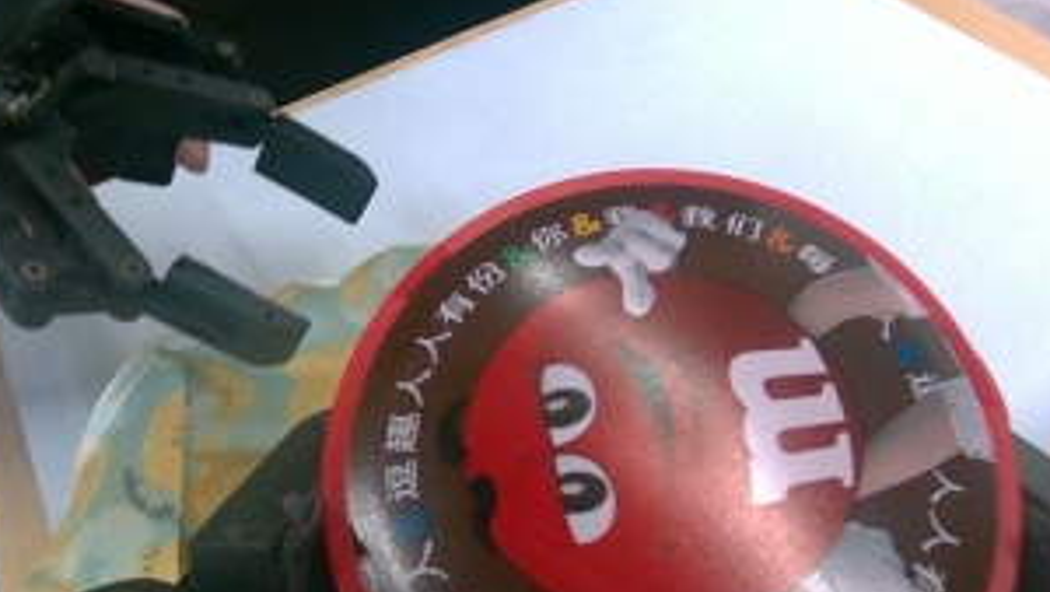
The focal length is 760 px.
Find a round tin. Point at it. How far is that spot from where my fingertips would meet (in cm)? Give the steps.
Where the fingertips would meet: pixel (636, 450), depth ≈ 11.2 cm
Round tin: pixel (670, 488), depth ≈ 7.4 cm
Ahead = object depth - fingertip depth = 7.4 - 11.2 = -3.8 cm
Right of the fingertips ≈ 0.0 cm
Down from the fingertips ≈ 0.2 cm
Total distance = sqrt(ahead^2 + right^2 + down^2) = sqrt((-3.8)^2 + 0.0^2 + 0.2^2) = 3.8 cm
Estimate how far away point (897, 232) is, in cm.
33.6
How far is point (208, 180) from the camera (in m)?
0.385
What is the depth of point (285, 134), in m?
0.260
